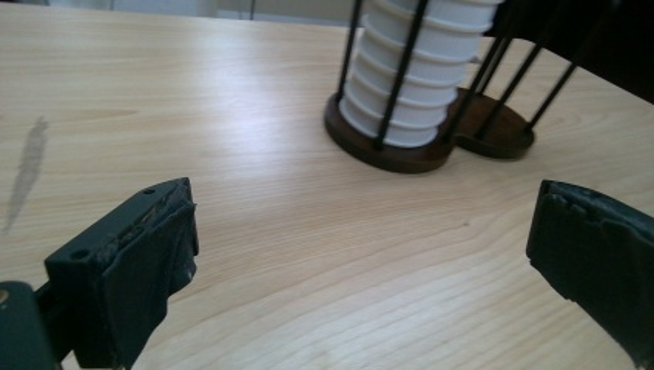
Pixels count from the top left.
Prompt: From the camera's point of view, which is nearer: the point at <218, 273> or the point at <346, 20>?
(a) the point at <346, 20>
(b) the point at <218, 273>
Response: (b) the point at <218, 273>

Prompt: Estimate depth: the point at <569, 253>.
(a) 0.076 meters
(b) 0.230 meters
(c) 0.399 meters
(d) 0.132 meters
Response: (a) 0.076 meters

Prompt: Now determine: the point at <566, 122> or the point at <159, 105>, which is farther from the camera?
(a) the point at <159, 105>
(b) the point at <566, 122>
Response: (b) the point at <566, 122>

Prompt: I'm trying to figure out if the point at <54, 130> or the point at <344, 67> is closer to the camera. Which?
(a) the point at <344, 67>
(b) the point at <54, 130>
Response: (b) the point at <54, 130>

Prompt: Work out how far the point at <346, 20> is from the point at <566, 122>.
(a) 1.454 meters
(b) 2.842 meters
Response: (a) 1.454 meters

